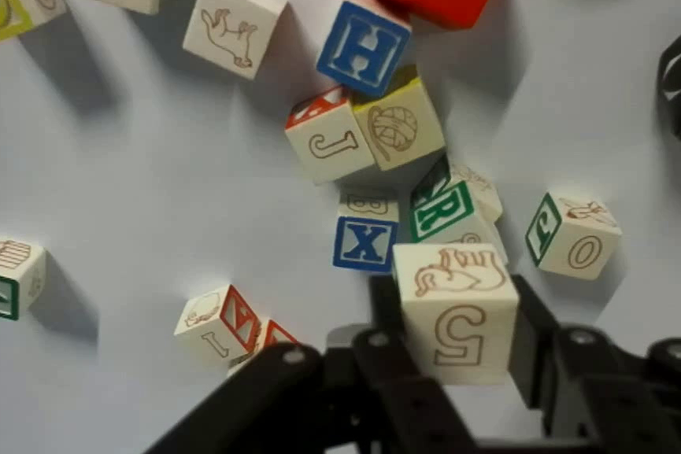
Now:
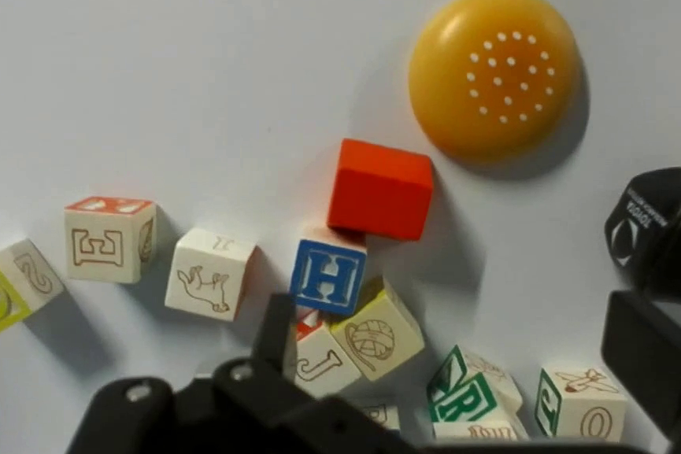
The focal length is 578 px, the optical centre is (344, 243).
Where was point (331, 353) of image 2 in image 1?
[349, 134]
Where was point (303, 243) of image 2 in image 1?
[345, 6]
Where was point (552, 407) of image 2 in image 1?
[548, 229]
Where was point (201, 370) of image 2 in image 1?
[207, 129]
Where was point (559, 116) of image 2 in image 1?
out of view
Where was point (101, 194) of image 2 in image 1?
out of view
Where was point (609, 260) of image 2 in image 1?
[653, 94]
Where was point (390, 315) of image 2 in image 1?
[419, 105]
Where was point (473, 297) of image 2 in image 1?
[503, 105]
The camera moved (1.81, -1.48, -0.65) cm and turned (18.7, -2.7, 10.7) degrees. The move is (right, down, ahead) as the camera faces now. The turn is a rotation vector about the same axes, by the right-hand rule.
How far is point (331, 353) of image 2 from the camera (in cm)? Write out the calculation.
Same point in image 1: (349, 134)
Lens distortion: small
With the camera's turn undone = (349, 134) rotated by (-18.7, 2.7, -10.7) degrees = (374, 322)
Disparity in x = 374 - 331 = 43 px
Pixels from centre = 374 - 344 = 30 px
Depth = (focal length * move right - pixels from centre * move ahead) / disparity = (578 * 1.81 - 30 * (-0.65)) / 43 = (1046.18 - (-19.5)) / 43 = 1065.68 / 43 = 24.8 cm
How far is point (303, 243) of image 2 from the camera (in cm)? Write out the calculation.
Same point in image 1: (345, 6)
Lens distortion: small
With the camera's turn undone = (345, 6) rotated by (-18.7, 2.7, -10.7) degrees = (347, 207)
Disparity in x = 347 - 303 = 44 px
Pixels from centre = 347 - 344 = 3 px
Depth = (focal length * move right - pixels from centre * move ahead) / disparity = (578 * 1.81 - 3 * (-0.65)) / 44 = (1046.18 - (-1.95)) / 44 = 1048.13 / 44 = 23.8 cm
